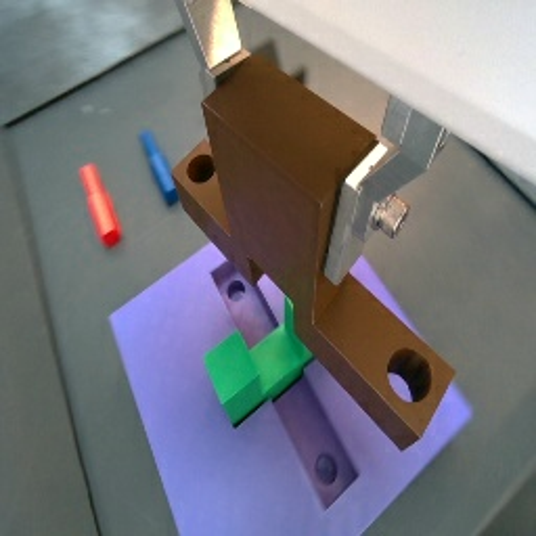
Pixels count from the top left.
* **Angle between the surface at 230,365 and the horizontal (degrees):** 1
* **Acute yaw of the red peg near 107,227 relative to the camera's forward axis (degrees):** 29
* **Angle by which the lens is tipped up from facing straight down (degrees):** 30
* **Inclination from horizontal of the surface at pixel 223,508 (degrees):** 1
